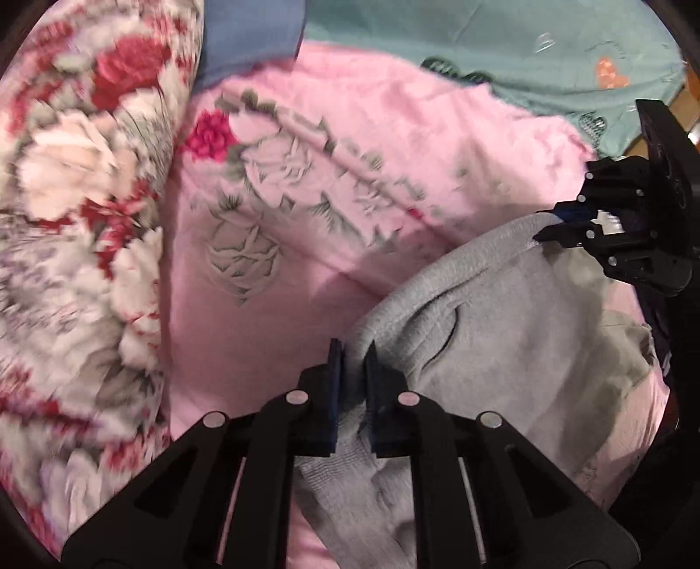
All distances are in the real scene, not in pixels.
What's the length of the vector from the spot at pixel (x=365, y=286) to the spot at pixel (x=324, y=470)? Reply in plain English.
Straight line: 13.5 cm.
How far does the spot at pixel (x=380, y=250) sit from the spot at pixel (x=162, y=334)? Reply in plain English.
Straight line: 18.1 cm.
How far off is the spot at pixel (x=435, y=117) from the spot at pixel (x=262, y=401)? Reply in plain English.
Somewhere around 34.6 cm.
